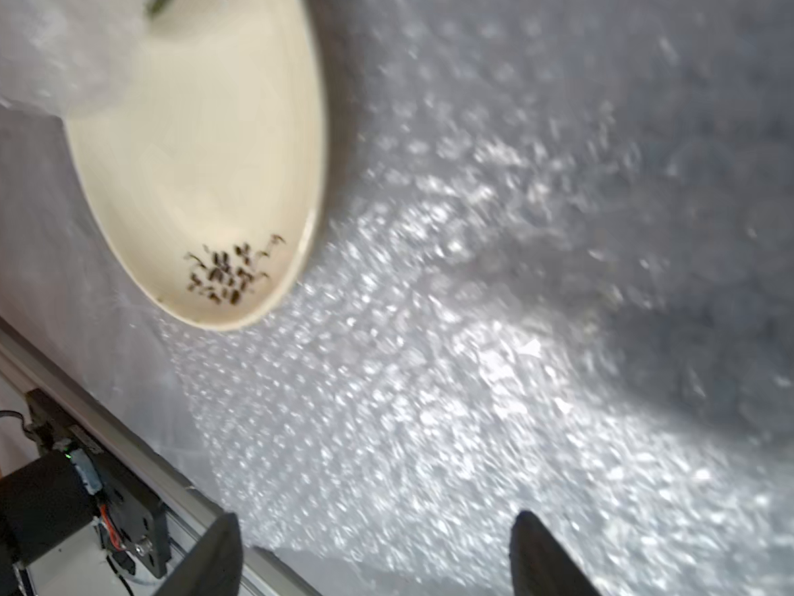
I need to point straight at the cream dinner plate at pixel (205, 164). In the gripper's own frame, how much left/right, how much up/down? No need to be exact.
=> 7 cm to the left, 4 cm up
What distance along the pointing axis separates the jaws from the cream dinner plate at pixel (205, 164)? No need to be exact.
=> about 12 cm
